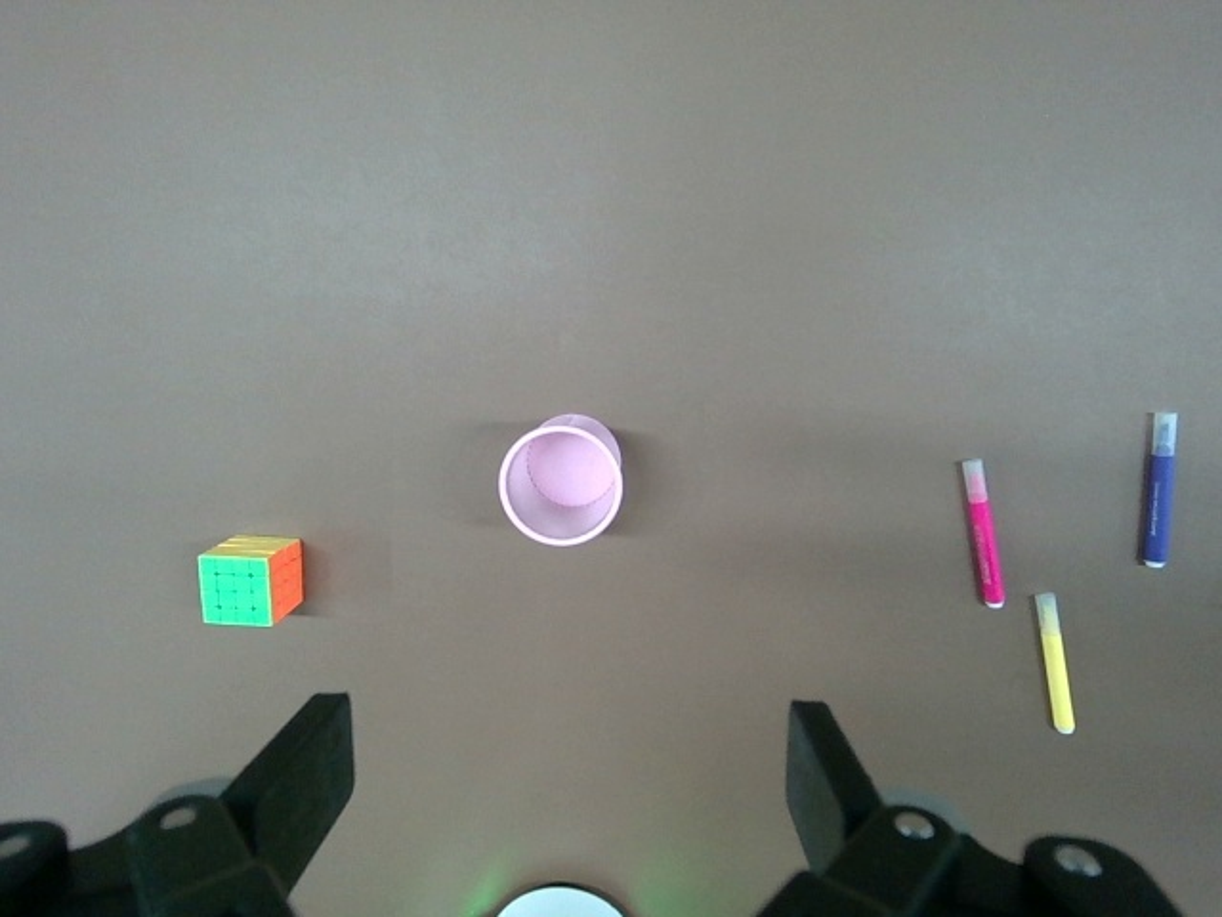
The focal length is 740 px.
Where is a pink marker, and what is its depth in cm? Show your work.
Location: (974, 469)
Endpoints: (972, 461), (995, 609)
Span in pixels = sqrt((995 - 972)^2 + (609 - 461)^2) = 150 px
Actual span: about 13.0 cm
Depth = focal length * actual span / span in pixels = 740 * 13.0 / 150 = 64.1 cm
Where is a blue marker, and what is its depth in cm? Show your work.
Location: (1159, 488)
Endpoints: (1154, 566), (1166, 414)
Span in pixels = sqrt((1166 - 1154)^2 + (566 - 414)^2) = 152 px
Actual span: about 12.8 cm
Depth = focal length * actual span / span in pixels = 740 * 12.8 / 152 = 62.3 cm
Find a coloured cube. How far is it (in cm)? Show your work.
Location: (252, 572)
Endpoints: (251, 535), (251, 625)
Span in pixels = 625 - 535 = 90 px
Actual span: about 7.9 cm
Depth = focal length * actual span / span in pixels = 740 * 7.9 / 90 = 65.0 cm
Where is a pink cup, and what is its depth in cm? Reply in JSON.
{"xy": [562, 478], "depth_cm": 62.5}
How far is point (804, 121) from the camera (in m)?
0.57
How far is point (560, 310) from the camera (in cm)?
60.9
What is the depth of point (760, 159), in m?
0.58
